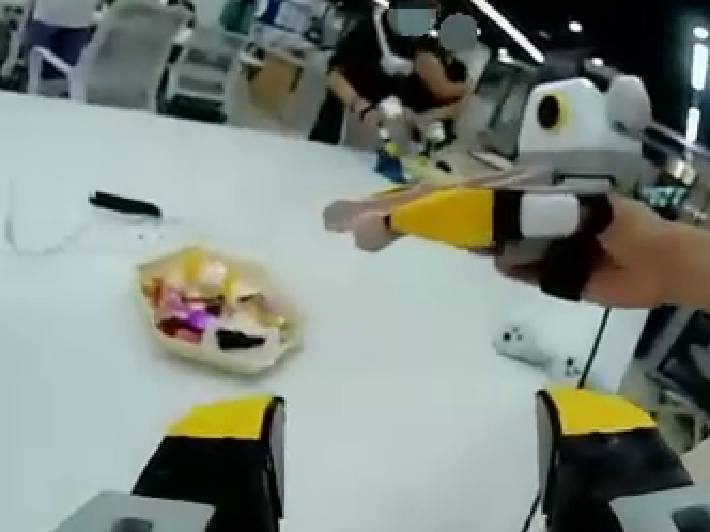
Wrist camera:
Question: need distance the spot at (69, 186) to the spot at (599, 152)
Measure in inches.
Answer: 28.0 inches

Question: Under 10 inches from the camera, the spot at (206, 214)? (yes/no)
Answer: no

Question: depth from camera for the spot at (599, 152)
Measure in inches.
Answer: The depth is 9.2 inches.

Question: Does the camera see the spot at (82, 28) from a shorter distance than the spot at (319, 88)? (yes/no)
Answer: yes

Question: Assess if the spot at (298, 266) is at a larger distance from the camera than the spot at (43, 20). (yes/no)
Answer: no

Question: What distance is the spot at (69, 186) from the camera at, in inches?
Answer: It's roughly 24.0 inches from the lens.

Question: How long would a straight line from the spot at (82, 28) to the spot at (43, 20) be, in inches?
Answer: I get 9.0 inches.

